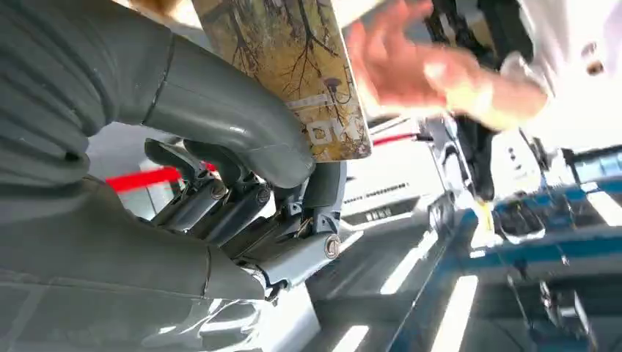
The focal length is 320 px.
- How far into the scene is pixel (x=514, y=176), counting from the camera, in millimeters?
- 1728 millimeters, roughly.
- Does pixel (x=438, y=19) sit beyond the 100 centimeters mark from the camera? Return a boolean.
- True
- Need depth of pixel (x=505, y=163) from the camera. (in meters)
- Looks like 1.729 meters.
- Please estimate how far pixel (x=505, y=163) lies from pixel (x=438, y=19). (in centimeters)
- Close to 91.8 centimeters.
